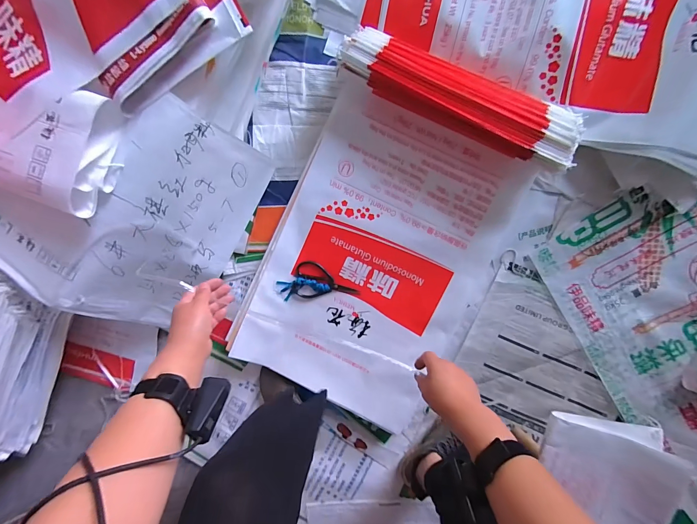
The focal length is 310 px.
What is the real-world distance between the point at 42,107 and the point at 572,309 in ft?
4.201

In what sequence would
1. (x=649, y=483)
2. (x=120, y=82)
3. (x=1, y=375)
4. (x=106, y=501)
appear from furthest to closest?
(x=1, y=375), (x=649, y=483), (x=120, y=82), (x=106, y=501)

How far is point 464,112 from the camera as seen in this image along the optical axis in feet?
2.173

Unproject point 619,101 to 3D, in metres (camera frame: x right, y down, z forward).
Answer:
(0.600, -0.354, 0.685)

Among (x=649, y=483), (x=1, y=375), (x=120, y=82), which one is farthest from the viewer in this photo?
(x=1, y=375)

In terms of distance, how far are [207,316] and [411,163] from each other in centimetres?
57.7

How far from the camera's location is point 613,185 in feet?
2.456

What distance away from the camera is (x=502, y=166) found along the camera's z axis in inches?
28.83

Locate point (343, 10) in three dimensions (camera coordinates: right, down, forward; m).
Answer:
(-0.012, -0.626, 0.774)

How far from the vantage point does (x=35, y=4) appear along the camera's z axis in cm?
60.8

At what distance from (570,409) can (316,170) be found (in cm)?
92.8

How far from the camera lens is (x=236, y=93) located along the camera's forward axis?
707 mm

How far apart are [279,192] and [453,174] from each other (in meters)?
0.451

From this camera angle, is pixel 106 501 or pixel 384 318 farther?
pixel 384 318

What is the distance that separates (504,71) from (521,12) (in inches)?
4.72

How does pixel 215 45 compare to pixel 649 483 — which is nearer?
pixel 215 45

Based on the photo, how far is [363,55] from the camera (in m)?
0.655

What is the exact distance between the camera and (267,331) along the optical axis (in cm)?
83.1

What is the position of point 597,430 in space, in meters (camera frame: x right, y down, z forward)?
(0.564, 0.381, 0.701)

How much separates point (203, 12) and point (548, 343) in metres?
1.082

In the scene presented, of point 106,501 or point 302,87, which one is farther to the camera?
point 302,87

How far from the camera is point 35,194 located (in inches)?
23.89

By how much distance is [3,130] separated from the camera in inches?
24.44
